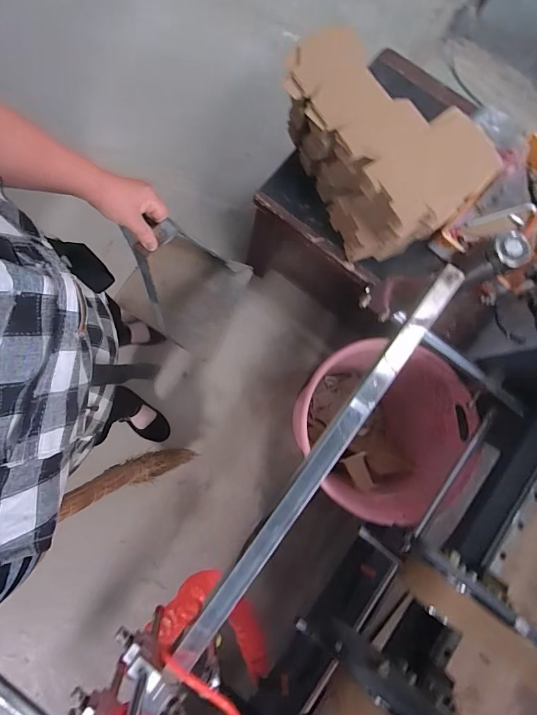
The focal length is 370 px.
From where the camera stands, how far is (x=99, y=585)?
3.519ft

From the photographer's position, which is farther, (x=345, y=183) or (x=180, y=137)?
(x=180, y=137)

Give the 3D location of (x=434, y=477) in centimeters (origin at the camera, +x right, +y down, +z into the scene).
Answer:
(38.9, 28.5, 100.2)

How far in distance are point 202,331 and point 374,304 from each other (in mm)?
402

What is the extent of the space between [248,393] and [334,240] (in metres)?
0.58

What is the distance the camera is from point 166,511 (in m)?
1.15

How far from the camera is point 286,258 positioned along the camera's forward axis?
1.23 m

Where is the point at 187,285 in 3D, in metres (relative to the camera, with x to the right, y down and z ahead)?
(-0.220, -0.191, 0.940)

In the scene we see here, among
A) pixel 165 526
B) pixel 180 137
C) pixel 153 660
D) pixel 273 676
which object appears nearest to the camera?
pixel 153 660

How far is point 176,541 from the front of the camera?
1.14 metres

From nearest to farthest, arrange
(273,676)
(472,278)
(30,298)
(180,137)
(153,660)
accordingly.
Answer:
(30,298)
(153,660)
(472,278)
(273,676)
(180,137)

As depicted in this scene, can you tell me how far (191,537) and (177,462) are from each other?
249mm

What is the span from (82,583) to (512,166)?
1.54m

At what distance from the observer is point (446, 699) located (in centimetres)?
60.2

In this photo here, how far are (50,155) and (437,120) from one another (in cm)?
74.9

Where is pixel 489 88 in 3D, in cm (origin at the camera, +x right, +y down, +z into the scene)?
(96.0, -121.1, 173.0)

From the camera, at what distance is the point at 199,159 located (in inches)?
58.54

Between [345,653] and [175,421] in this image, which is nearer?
[345,653]

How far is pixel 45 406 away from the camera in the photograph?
0.23 metres

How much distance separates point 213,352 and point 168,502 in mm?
545

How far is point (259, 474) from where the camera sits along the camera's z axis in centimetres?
118.5

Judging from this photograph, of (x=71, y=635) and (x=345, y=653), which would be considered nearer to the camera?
(x=345, y=653)

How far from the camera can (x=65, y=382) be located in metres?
0.24
